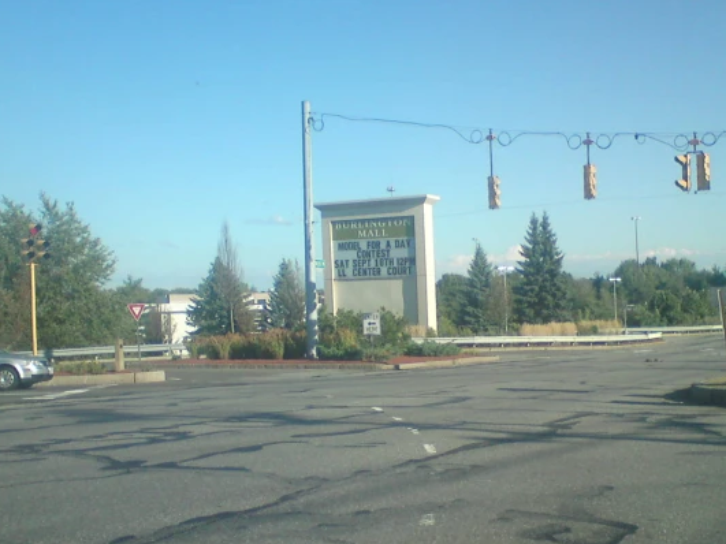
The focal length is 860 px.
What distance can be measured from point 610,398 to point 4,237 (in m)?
40.5

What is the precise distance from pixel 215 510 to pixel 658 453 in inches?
234

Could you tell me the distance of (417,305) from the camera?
4494 centimetres

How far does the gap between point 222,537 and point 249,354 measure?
33.3 meters

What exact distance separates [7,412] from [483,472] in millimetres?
12455

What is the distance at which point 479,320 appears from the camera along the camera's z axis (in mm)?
75798

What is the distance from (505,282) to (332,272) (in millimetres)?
28918

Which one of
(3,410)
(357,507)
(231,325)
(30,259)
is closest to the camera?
(357,507)

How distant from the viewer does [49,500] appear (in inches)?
349

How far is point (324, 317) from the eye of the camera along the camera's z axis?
39.8m

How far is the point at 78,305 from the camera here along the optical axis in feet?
156

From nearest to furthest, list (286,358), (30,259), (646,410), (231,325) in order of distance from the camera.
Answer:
(646,410) → (30,259) → (286,358) → (231,325)

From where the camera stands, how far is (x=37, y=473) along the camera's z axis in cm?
1043

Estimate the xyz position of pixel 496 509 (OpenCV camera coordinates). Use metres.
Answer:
(1.27, 2.25, 8.03)

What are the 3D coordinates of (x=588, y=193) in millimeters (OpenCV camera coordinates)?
(6300, -2190, 23828)

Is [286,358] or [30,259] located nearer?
[30,259]

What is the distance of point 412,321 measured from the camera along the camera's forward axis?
4529cm

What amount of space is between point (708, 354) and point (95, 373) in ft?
85.2

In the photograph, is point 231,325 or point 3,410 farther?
point 231,325

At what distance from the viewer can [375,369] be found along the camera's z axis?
32.9m

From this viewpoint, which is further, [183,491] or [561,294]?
[561,294]

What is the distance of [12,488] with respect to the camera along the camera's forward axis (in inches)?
376

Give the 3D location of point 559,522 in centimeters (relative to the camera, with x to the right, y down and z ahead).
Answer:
(174, 222, 746)
